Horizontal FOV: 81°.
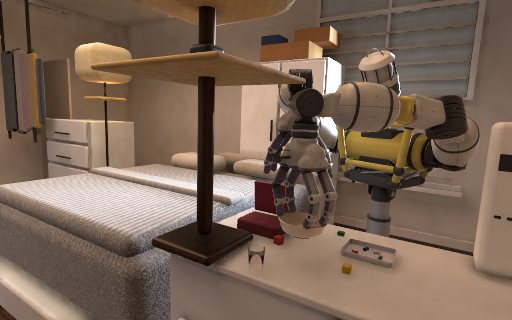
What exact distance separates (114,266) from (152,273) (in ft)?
0.544

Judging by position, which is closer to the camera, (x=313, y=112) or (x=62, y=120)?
(x=313, y=112)

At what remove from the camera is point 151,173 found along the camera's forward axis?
268.5 centimetres

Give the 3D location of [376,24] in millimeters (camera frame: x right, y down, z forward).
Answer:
(1235, -1388, 3097)

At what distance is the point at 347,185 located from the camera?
3.470 metres

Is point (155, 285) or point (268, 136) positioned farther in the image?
point (268, 136)

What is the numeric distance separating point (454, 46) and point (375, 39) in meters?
0.711

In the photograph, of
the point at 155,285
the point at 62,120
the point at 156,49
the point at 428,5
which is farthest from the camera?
the point at 156,49

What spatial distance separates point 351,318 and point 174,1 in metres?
0.985

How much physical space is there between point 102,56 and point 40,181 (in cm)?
132.0

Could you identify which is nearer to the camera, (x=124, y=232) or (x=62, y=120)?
(x=124, y=232)

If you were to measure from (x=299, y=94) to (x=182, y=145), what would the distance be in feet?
13.684

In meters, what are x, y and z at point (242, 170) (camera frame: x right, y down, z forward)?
(-0.126, 0.098, 2.822)

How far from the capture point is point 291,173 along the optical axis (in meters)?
0.989

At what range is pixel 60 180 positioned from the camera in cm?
228.9

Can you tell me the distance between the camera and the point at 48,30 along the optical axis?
13.935ft

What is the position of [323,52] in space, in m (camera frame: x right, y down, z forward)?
(0.763, -1.215, 3.416)

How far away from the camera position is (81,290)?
1451mm

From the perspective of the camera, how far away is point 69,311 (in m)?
1.500

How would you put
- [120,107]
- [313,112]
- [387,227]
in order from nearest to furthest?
[313,112], [387,227], [120,107]

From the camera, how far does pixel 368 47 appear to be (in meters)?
3.160

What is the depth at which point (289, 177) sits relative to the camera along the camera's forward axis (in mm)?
998

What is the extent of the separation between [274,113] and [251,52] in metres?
1.322
